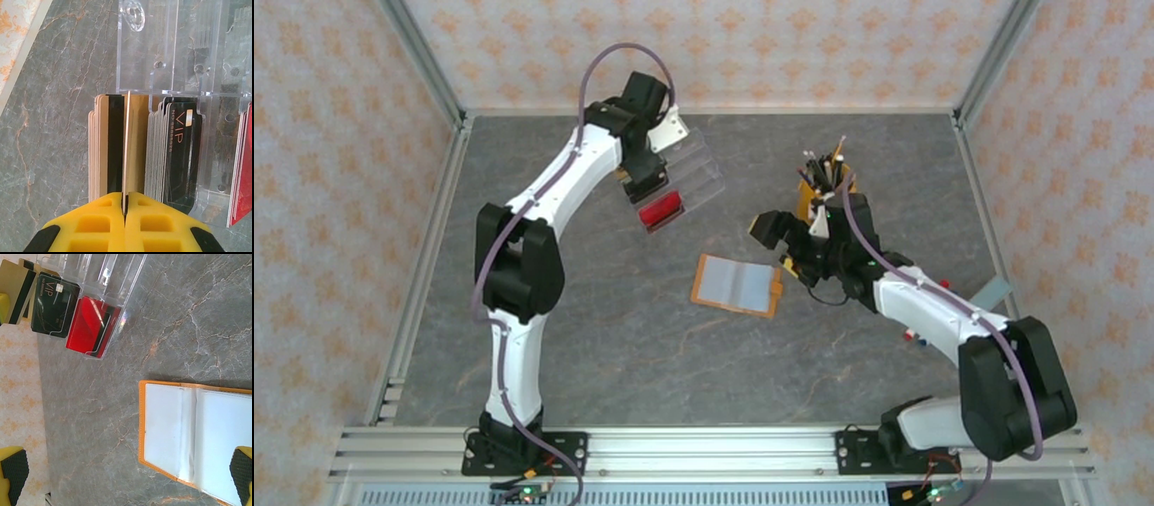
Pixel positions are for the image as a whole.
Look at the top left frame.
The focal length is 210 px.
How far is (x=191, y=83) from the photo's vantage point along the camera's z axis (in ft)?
0.662

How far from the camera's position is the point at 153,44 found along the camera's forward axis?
0.702 ft

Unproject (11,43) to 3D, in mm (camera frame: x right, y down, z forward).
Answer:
(-171, -124, 304)

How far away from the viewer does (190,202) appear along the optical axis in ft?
0.491

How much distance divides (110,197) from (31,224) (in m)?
0.326

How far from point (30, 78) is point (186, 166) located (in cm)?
26.1

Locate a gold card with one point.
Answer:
[127,136]

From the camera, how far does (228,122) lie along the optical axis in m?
0.192

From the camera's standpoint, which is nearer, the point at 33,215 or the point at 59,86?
the point at 59,86

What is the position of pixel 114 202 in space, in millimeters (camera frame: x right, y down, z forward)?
(-5, 30, 80)

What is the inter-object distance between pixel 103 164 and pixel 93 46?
0.178 meters

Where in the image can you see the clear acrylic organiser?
(187, 63)

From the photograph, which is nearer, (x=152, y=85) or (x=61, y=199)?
(x=152, y=85)

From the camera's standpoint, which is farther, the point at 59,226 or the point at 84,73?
the point at 84,73

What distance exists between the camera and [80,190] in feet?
0.927

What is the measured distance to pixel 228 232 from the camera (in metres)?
0.204

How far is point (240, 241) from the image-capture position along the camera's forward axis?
0.200 meters

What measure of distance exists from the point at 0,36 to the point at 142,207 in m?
0.319

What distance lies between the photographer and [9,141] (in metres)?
0.338
